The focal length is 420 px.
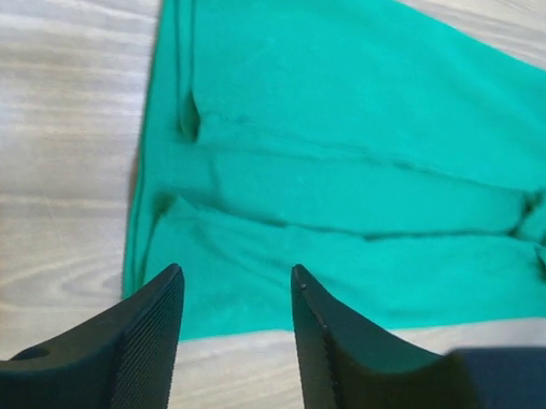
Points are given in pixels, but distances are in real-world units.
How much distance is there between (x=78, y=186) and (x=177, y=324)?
0.13 metres

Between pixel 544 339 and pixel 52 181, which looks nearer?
pixel 52 181

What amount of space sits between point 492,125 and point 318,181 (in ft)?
0.62

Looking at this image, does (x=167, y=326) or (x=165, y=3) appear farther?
(x=165, y=3)

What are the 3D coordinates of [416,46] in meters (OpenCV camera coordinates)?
(0.108, -0.119, 0.326)

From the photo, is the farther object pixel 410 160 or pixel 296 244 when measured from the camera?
pixel 410 160

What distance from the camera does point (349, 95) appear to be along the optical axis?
1.003ft

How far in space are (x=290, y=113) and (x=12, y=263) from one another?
190 mm

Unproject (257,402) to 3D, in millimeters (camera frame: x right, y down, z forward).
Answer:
(-12, 159, 332)

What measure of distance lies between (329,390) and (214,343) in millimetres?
237

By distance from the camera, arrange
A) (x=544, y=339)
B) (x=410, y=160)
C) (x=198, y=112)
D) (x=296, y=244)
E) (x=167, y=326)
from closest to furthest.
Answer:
(x=167, y=326), (x=198, y=112), (x=296, y=244), (x=410, y=160), (x=544, y=339)

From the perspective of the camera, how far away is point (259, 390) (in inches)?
13.00

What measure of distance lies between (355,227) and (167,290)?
0.767ft

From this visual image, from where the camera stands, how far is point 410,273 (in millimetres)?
378

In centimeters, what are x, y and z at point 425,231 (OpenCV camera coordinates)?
(13.3, 2.4, 37.3)

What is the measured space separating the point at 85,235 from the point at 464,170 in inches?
12.32

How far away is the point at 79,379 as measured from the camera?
0.199ft

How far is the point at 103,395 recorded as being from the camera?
7.0 centimetres

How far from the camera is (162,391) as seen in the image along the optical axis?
0.372 feet

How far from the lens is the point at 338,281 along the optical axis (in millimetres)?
335

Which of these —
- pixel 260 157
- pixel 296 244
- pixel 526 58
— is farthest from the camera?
pixel 526 58

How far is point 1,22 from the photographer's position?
0.643 feet

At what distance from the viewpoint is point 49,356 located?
0.07 m
